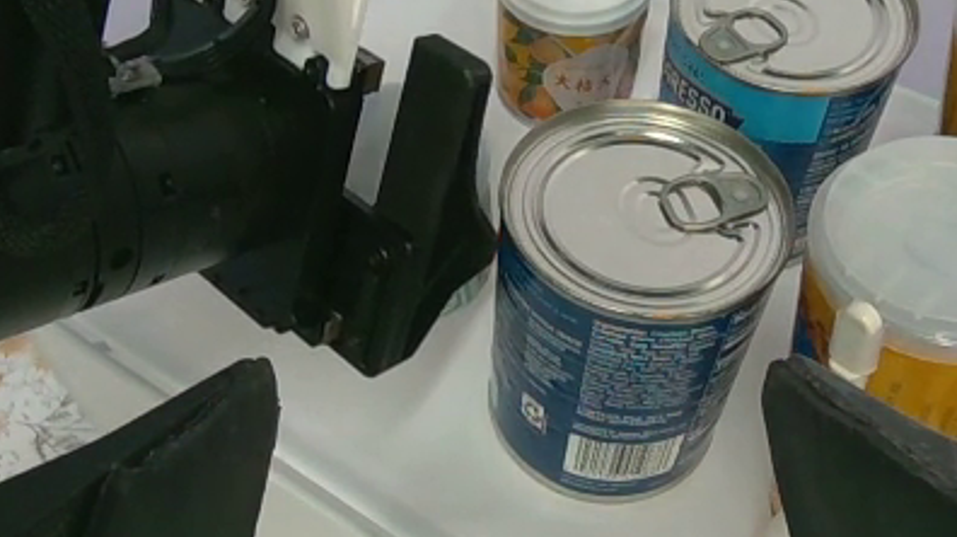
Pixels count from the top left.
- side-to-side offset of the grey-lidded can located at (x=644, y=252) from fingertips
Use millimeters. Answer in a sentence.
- I need to move sideways to line up with the grey-lidded can located at (x=644, y=252), and the move is 34 millimeters right.
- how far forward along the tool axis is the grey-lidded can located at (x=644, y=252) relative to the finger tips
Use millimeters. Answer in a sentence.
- The axial distance from the jaws to the grey-lidded can located at (x=644, y=252) is 90 millimeters.
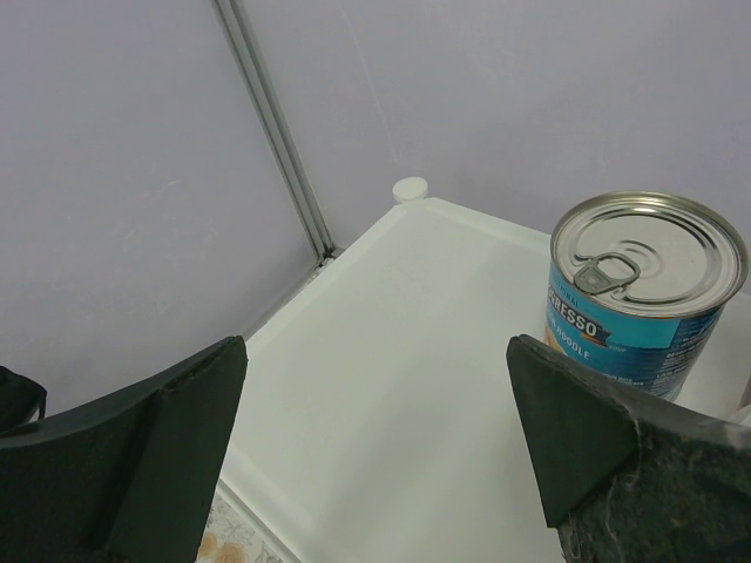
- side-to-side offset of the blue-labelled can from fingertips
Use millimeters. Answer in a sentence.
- I need to move sideways to line up with the blue-labelled can, and the move is 129 millimeters right.
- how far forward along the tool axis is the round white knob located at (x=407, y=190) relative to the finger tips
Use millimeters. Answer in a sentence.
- The axial distance from the jaws to the round white knob located at (x=407, y=190) is 283 millimeters.
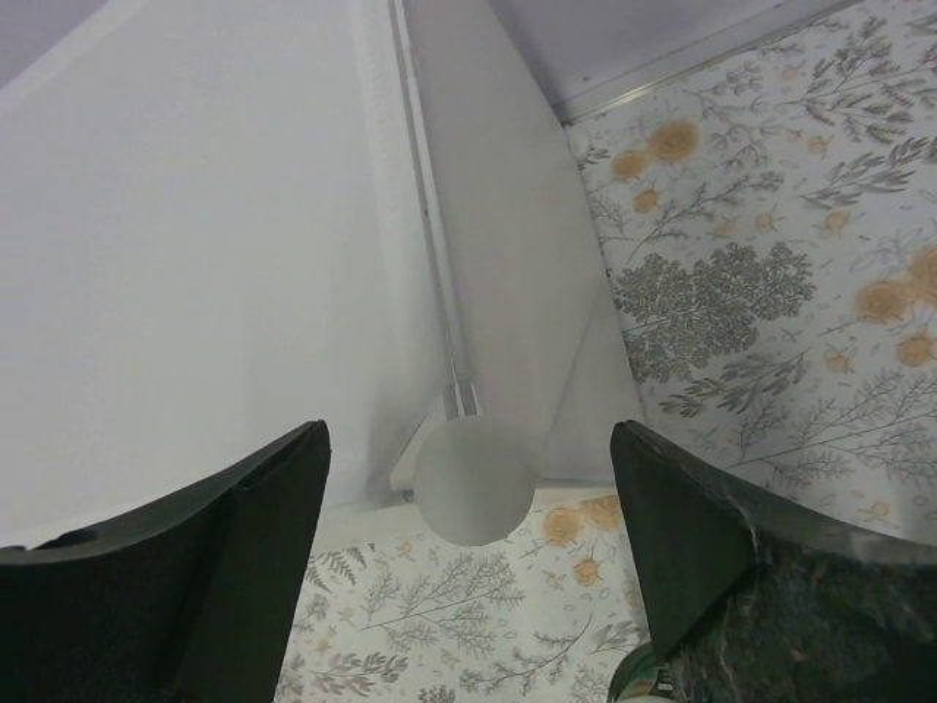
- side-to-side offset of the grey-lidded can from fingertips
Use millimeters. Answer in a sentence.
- I need to move sideways to line up with the grey-lidded can, and the move is 84 millimeters right.
